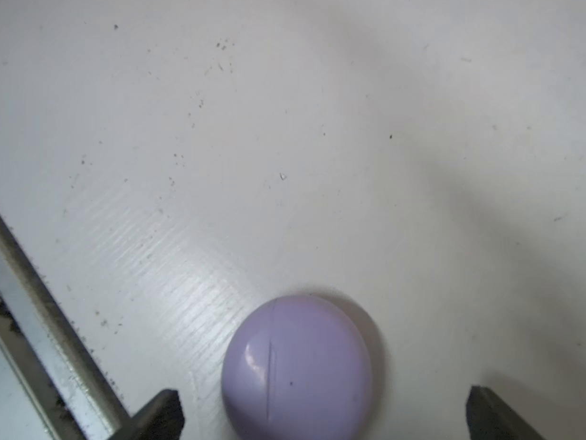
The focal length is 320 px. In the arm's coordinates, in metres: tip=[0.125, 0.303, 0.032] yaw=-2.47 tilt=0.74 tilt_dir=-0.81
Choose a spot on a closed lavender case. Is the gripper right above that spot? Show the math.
Closed lavender case: at (297, 382)
Going straight down, the gripper lands at: (322, 405)
Error right in the image ≈ -0.007 m
Error up in the image ≈ 0.007 m
Image right, in the arm's axes = (cos(yaw), sin(yaw)) = (cos(-2.47), sin(-2.47)) = (-0.783, -0.622)
Image up, in the arm's axes = (-sin(yaw), cos(yaw)) = (0.622, -0.783)
Move = error right × image right + error up × image up = -0.007 × (-0.783, -0.622) + 0.007 × (0.622, -0.783) = (0.010, -0.001) m
New position = tip + move = (0.125, 0.303) + (0.010, -0.001) = (0.135, 0.302) m
Distance to move = √(0.010² + (-0.001)²) = 0.010 m
Lined up (within 0.02 m)? 0.010 < 0.02, so yes
